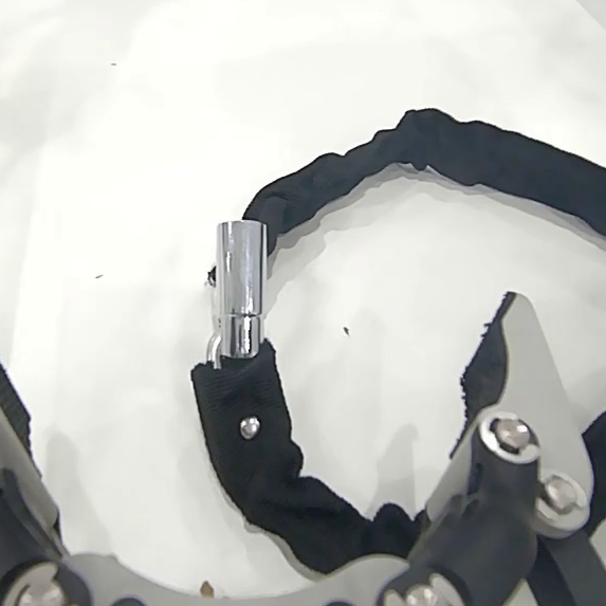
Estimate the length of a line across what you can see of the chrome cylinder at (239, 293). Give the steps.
Physical size ≈ 4.8 cm
Edge pixels: (238, 358), (241, 221)
Size in pixels = √((241 − 238)² + (358 − 221)²) = 137 px
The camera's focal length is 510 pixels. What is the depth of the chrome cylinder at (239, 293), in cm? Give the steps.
Distance from the camera = focal length × physical size / size in pixels = 510 × 4.8 / 137 = 17.9 cm
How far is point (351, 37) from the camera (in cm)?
34.1
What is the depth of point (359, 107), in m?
0.294
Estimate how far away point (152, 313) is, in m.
0.215
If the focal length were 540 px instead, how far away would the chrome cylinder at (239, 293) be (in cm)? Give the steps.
Distance from the camera = focal length × physical size / size in pixels = 540 × 4.8 / 137 = 18.9 cm
